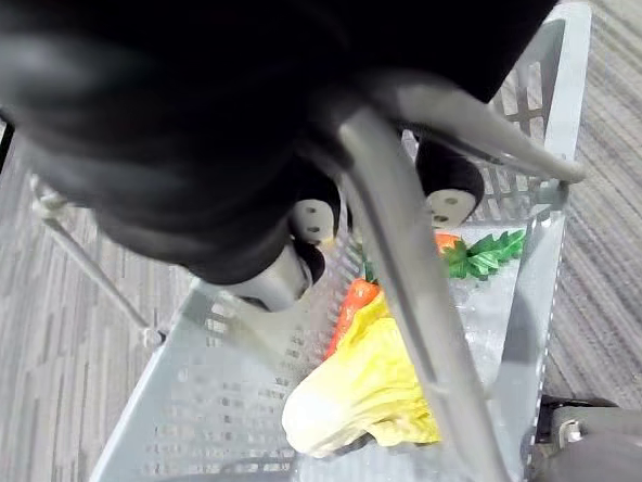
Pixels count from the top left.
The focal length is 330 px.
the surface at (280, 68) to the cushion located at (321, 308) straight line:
Not visible.
the surface at (330, 470) vs the surface at (388, 135) closest:
The surface at (388, 135).
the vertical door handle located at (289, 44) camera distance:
Not visible.
the handle located at (414, 309) depth value:
6.7 centimeters.
